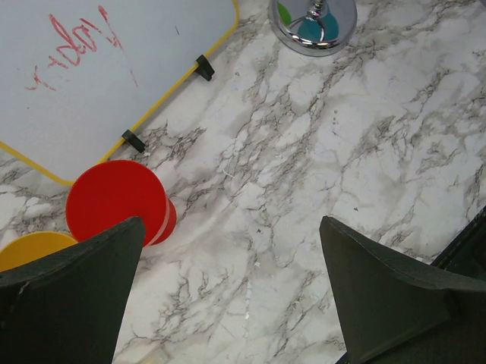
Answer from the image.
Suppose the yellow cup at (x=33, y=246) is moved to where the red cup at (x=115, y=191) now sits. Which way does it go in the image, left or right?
Right.
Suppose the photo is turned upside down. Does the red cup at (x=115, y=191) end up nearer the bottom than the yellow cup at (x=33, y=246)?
Yes.
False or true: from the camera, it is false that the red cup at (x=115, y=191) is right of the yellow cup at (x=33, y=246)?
False.
